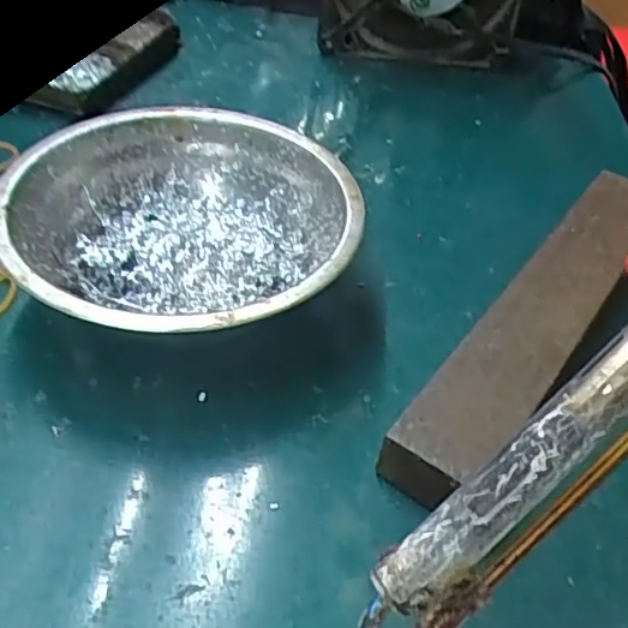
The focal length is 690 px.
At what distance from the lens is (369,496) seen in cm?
20.7

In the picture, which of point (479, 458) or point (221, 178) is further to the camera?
point (221, 178)

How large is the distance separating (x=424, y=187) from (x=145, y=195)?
0.130 meters

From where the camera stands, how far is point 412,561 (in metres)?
0.146

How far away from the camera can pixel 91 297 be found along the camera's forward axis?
25.0 centimetres

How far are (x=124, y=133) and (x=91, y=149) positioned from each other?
1.5cm

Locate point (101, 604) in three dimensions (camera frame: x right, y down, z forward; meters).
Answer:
(-0.055, 0.075, 0.178)

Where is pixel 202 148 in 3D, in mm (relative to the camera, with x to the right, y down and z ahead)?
(-47, -70, 289)

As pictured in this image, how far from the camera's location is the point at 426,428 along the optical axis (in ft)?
0.664

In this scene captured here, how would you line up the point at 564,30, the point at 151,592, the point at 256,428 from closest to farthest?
the point at 151,592
the point at 256,428
the point at 564,30

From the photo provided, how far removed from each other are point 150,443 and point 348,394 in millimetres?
67

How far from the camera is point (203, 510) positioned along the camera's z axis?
7.87 inches

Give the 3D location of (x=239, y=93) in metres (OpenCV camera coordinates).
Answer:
(-0.043, -0.128, 0.395)

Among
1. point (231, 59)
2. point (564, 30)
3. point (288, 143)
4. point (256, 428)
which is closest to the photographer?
point (256, 428)

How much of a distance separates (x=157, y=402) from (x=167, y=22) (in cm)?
27.9

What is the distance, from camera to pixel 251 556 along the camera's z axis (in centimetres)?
19.0

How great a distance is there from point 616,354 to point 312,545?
0.098 metres

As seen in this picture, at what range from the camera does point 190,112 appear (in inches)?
11.11

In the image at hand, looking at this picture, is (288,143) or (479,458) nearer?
(479,458)

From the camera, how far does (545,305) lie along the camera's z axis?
0.807 ft

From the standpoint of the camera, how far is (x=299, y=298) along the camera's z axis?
21.3 cm

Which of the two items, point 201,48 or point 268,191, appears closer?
point 268,191

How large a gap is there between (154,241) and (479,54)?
270 millimetres
